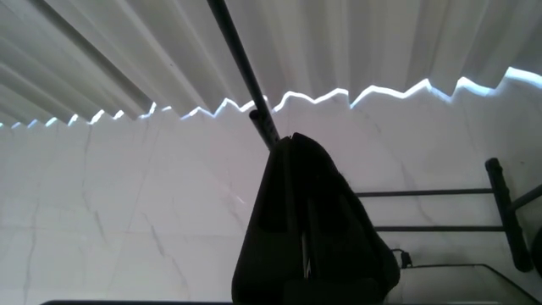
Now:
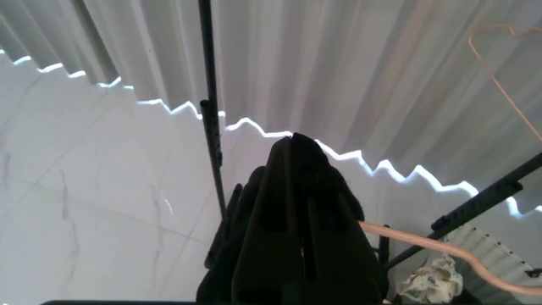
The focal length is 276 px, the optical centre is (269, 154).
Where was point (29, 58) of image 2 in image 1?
[76, 115]
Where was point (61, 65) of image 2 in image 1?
[103, 111]
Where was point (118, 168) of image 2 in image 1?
[188, 189]
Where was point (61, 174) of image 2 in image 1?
[144, 212]
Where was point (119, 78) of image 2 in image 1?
[154, 103]
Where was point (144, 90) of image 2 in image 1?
[182, 105]
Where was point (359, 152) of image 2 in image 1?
[426, 80]
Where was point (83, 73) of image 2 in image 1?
[122, 112]
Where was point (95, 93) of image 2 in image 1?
[140, 126]
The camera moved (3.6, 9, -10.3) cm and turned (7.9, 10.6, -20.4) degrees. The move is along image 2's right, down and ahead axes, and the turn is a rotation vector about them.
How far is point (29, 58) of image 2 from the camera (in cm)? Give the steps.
Same point in image 1: (76, 115)
Lens distortion: small
Without the rotation = (76, 115) rotated by (-7.9, -10.6, 20.4) degrees = (20, 67)
Parallax in x = 20 - 29 = -9 px, too small to triangulate
Estimated depth: about 171.1 cm
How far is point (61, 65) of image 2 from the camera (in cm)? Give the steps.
Same point in image 1: (103, 111)
Lens distortion: small
Without the rotation = (103, 111) rotated by (-7.9, -10.6, 20.4) degrees = (54, 75)
Parallax in y = 75 - 65 = 10 px
Pixels from centre = 75 - 154 = -79 px
Depth = (focal length * move down - pixels from centre * move ahead) / parallax = (276 * 9 - (-79) * (-10.3)) / 10 = (2484 - 813.7) / 10 = 1670.3 / 10 = 167.0 cm
